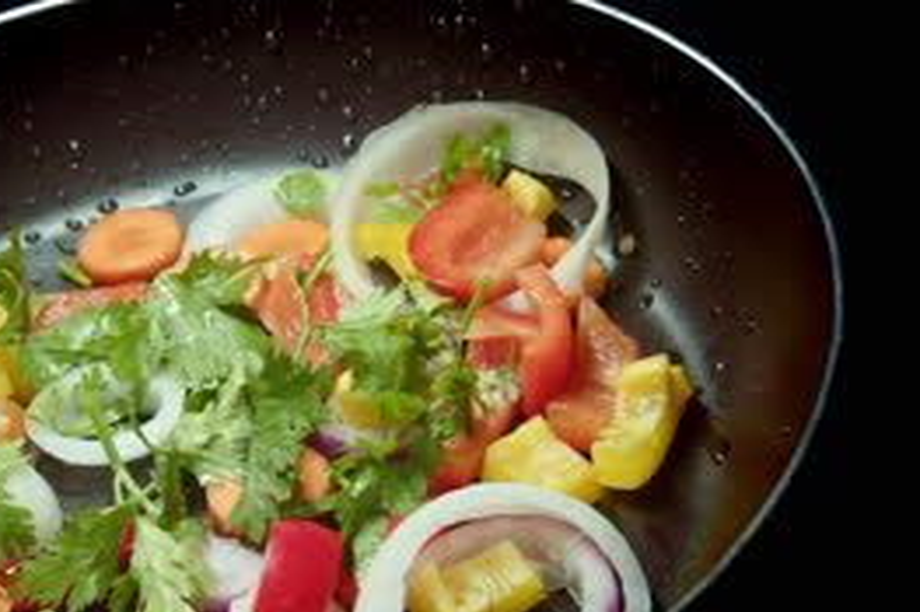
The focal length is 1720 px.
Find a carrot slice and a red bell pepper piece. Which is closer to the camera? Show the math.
Carrot slice: pixel (131, 246), depth ≈ 48.0 cm
Red bell pepper piece: pixel (288, 606), depth ≈ 35.6 cm
Comparison: 35.6 < 48.0
Closer: red bell pepper piece
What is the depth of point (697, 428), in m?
0.406
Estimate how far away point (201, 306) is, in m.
0.411
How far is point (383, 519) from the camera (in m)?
0.382
